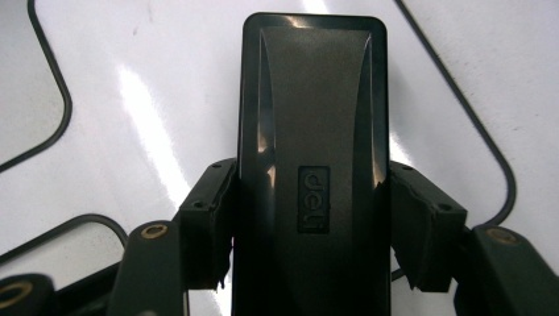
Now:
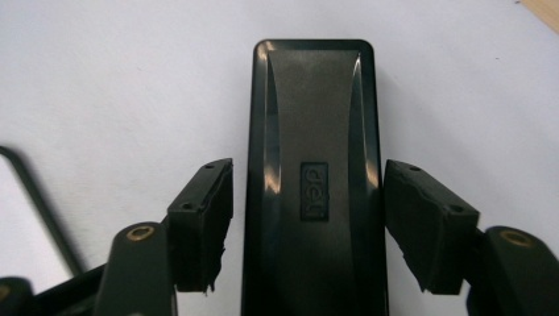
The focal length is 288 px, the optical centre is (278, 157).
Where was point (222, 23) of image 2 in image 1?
out of view
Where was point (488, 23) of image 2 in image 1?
out of view
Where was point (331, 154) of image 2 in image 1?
moved
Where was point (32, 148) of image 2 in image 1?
out of view
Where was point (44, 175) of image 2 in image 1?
out of view
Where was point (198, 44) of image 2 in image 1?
out of view
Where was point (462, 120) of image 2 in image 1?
out of view
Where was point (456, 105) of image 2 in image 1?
out of view
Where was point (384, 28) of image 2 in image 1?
out of view
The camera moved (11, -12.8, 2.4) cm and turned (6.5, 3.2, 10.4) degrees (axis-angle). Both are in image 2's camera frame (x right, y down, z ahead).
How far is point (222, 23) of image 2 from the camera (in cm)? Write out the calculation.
Same point in image 1: out of view, so can't triangulate
Depth by eye ≈ 15.6 cm
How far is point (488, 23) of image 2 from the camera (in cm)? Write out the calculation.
Same point in image 1: out of view, so can't triangulate
Depth by eye ≈ 15.3 cm
